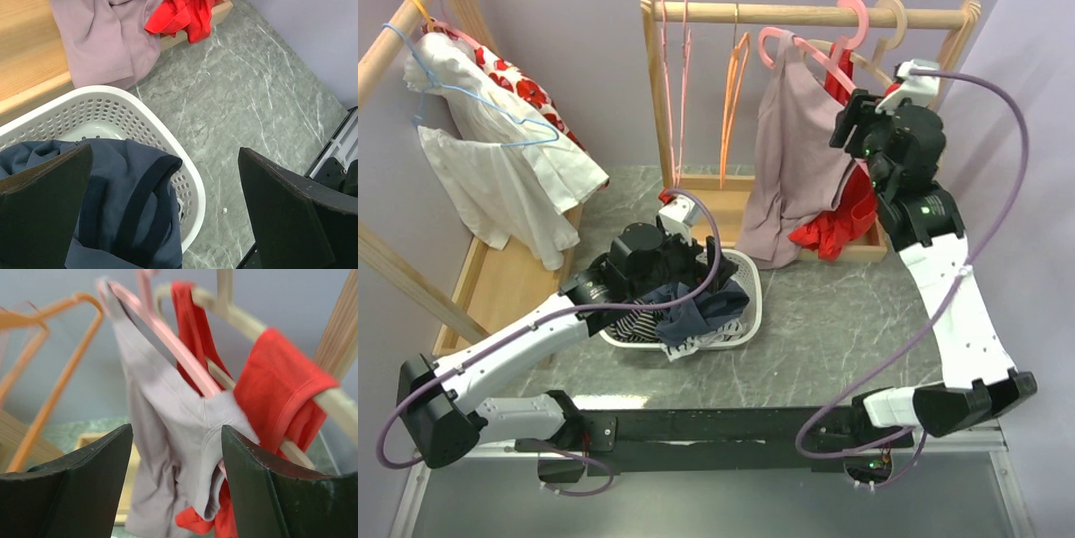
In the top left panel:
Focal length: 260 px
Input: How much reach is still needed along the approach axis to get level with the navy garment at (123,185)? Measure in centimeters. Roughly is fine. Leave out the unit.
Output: 3
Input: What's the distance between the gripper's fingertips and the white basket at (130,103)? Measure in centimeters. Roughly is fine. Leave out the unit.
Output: 21
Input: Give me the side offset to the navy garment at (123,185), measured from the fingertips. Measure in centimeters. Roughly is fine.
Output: 5 left
